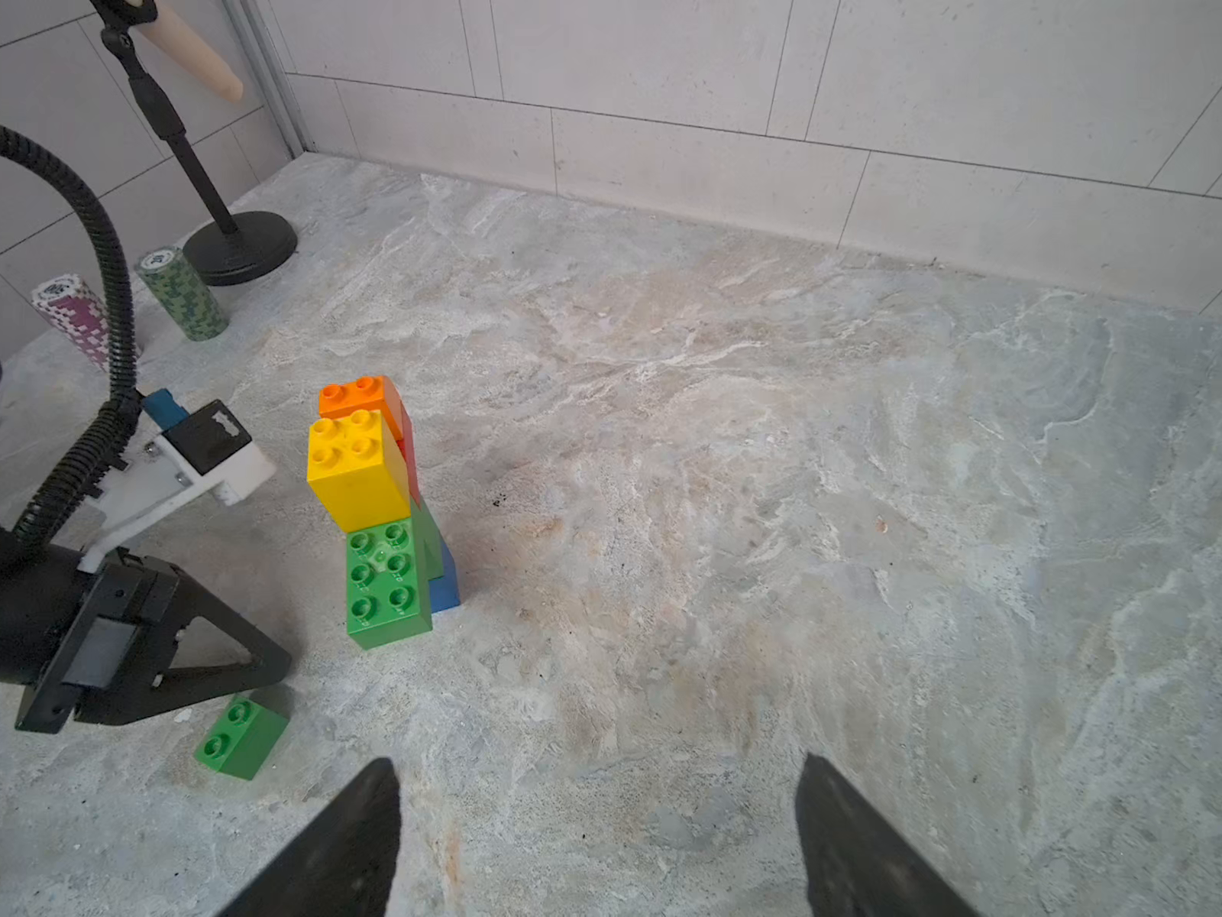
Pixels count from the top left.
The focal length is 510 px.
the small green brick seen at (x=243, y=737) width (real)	3.1 centimeters
